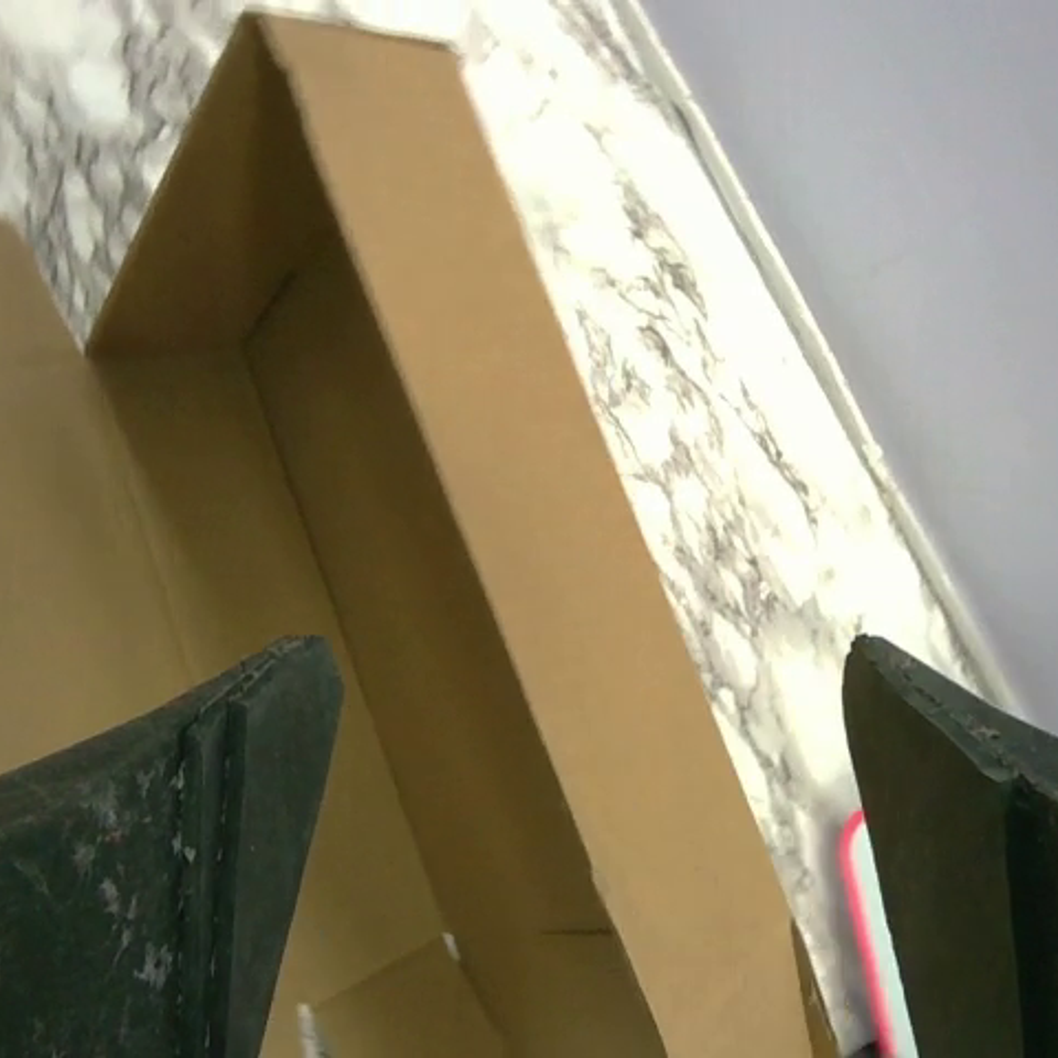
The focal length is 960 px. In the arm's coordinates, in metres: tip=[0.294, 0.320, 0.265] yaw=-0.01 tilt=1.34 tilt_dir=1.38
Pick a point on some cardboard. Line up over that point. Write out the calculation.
Cardboard: pixel (7, 527)
Going straight down, the gripper lands at: (173, 817)
Error right in the picture ≈ -0.071 m
Error up in the picture ≈ 0.090 m
Picture right, in the arm's axes = (cos(yaw), sin(yaw)) = (cos(-0.01), sin(-0.01)) = (1.000, -0.010)
Picture up, in the arm's axes = (-sin(yaw), cos(yaw)) = (0.010, 1.000)
Move = error right × picture right + error up × picture up = -0.071 × (1.000, -0.010) + 0.090 × (0.010, 1.000) = (-0.070, 0.091) m
New position = tip + move = (0.294, 0.320) + (-0.070, 0.091) = (0.224, 0.411) m
Length of the move = √((-0.070)² + 0.091²) = 0.115 m
Lined up already (within 0.02 m)? 0.115 ≥ 0.02, so no
